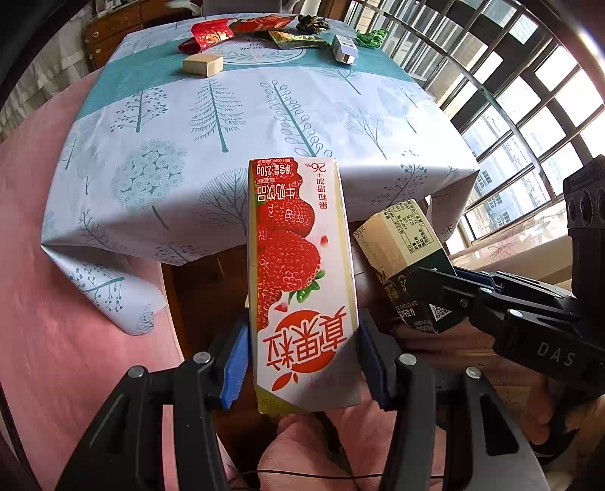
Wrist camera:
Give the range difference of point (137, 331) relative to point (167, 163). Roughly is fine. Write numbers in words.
ten centimetres
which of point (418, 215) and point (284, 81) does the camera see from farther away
point (284, 81)
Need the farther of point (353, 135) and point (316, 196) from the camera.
point (353, 135)
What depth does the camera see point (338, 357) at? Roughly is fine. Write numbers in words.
ten centimetres
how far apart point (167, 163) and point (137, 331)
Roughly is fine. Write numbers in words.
twenty-seven centimetres
